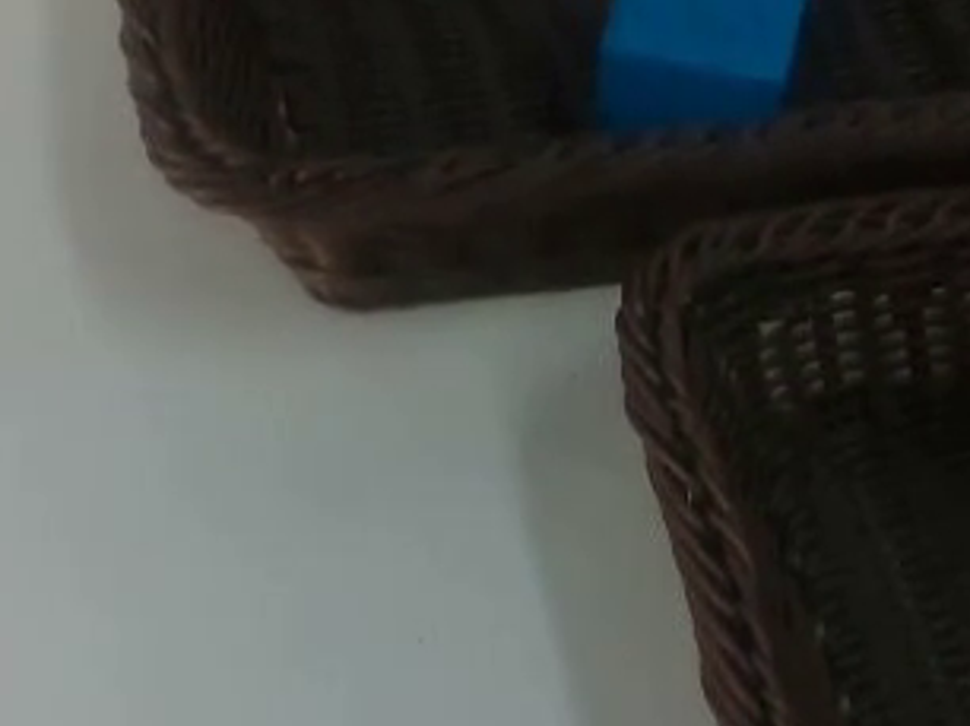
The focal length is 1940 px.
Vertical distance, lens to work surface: 396 mm
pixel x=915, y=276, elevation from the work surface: 49 mm
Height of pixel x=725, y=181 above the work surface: 57 mm
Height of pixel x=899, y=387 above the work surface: 19 mm
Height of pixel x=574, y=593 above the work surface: 0 mm
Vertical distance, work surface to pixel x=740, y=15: 67 mm
